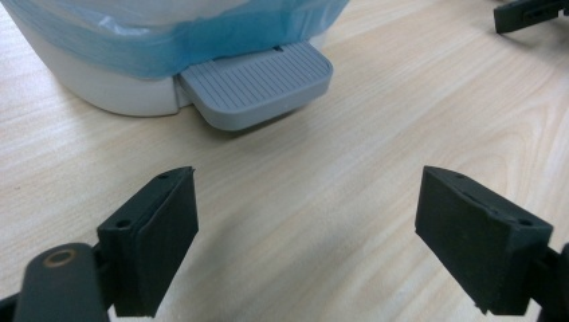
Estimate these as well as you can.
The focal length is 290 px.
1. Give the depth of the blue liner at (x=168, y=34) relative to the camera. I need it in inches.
Close to 4.2 inches.
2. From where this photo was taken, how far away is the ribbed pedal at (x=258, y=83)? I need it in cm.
Close to 13.1 centimetres.
